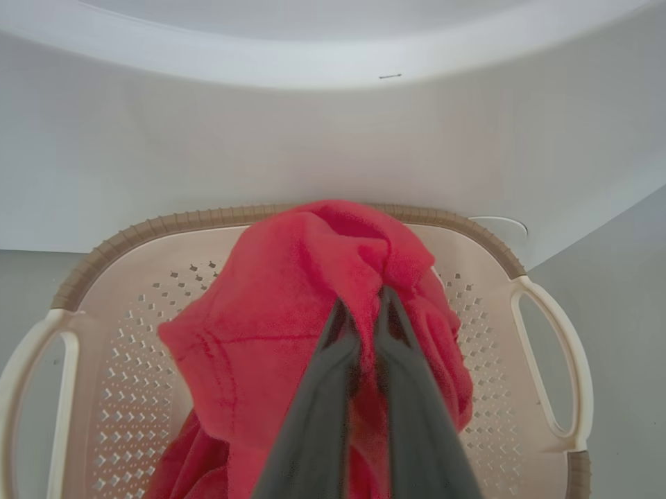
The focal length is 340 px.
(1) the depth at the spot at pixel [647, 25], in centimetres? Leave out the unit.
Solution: 12.7
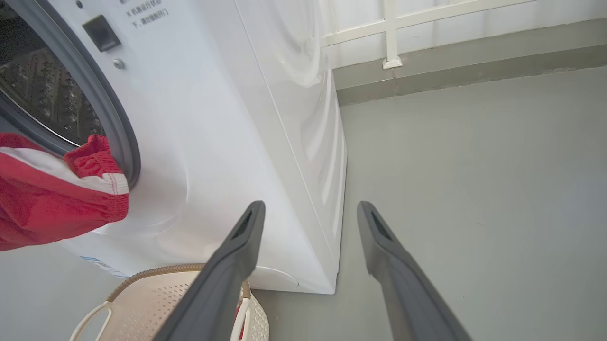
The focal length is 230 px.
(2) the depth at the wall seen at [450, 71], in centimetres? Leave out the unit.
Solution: 84.2
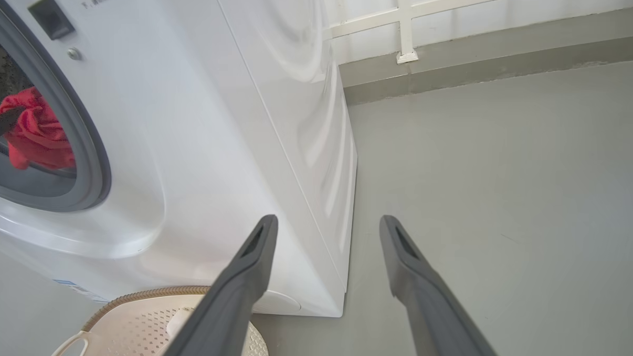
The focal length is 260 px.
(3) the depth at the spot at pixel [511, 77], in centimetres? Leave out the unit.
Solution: 84.2
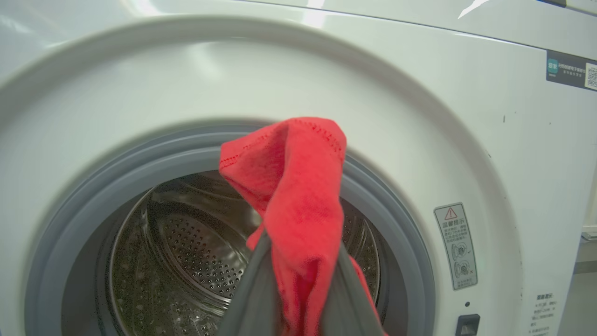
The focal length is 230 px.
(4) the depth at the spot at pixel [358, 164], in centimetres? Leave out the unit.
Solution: 16.6
